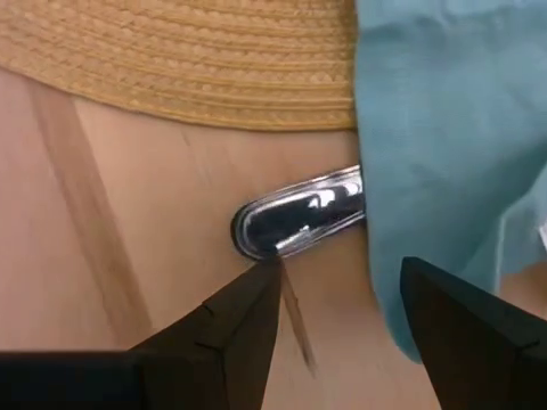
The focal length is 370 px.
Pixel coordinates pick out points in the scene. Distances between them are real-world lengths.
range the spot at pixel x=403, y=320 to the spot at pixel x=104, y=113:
0.107 m.
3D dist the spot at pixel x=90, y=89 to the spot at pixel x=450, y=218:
0.111 m.
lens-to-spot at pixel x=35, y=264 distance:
0.106 m.
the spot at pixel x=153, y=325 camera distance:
0.108 m.
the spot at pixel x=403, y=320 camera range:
0.112 m.
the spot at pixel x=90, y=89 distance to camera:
0.104 m.
